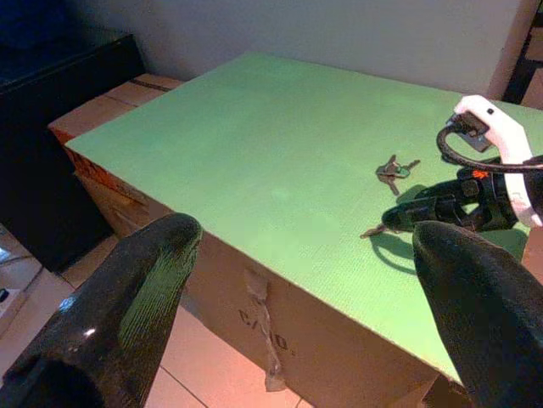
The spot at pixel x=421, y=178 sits 0.42 meters from the camera.
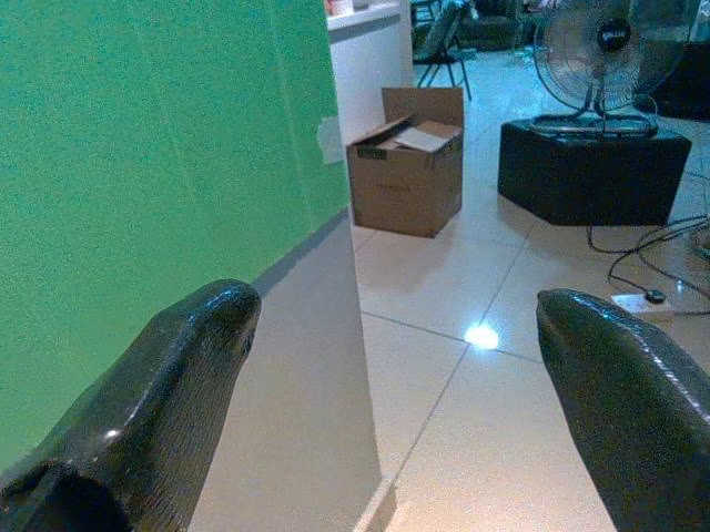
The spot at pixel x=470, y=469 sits 0.86 meters from the camera.
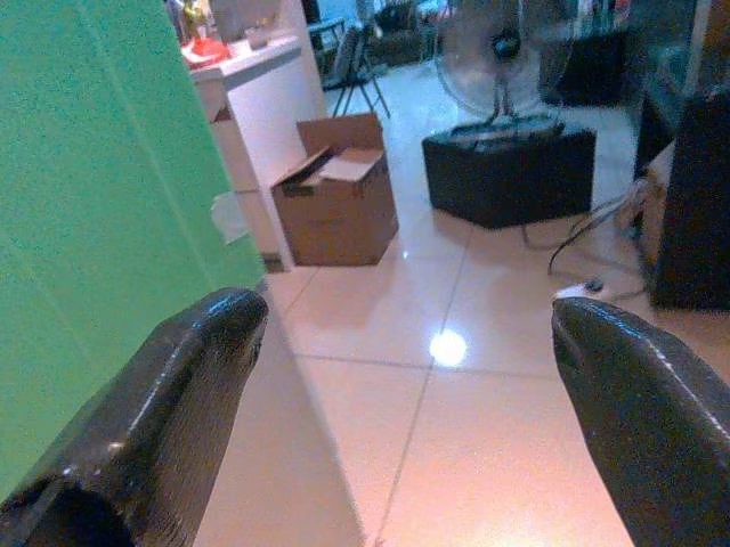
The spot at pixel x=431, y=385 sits 1.08 meters from the camera.
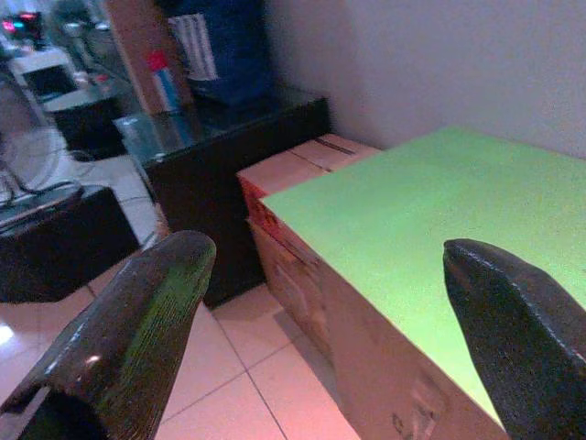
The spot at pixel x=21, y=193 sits 1.23 meters from the camera.
